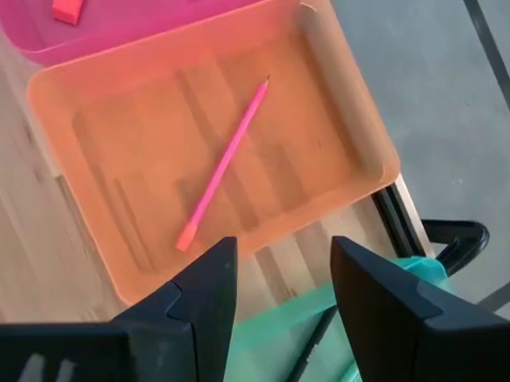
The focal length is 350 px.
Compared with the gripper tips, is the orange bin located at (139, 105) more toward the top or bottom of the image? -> The orange bin located at (139, 105) is closer to the top edge than the gripper tips.
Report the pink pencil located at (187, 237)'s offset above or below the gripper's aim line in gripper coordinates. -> The up/down offset of the pink pencil located at (187, 237) from the tool axis, in the end effector's frame, is 9.4 centimeters down.
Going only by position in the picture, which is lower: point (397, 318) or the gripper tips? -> Point (397, 318) is lower in the picture.
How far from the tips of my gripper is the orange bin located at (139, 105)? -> The orange bin located at (139, 105) is located 26.4 centimeters from the end effector's fingertips.
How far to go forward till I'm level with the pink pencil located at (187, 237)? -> Along where the gripper points, the separation between its tips and the pink pencil located at (187, 237) is 18.6 centimeters.
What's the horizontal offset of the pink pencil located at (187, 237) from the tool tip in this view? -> Relative to the jaws, the side-to-side position of the pink pencil located at (187, 237) is 7.4 centimeters to the left.
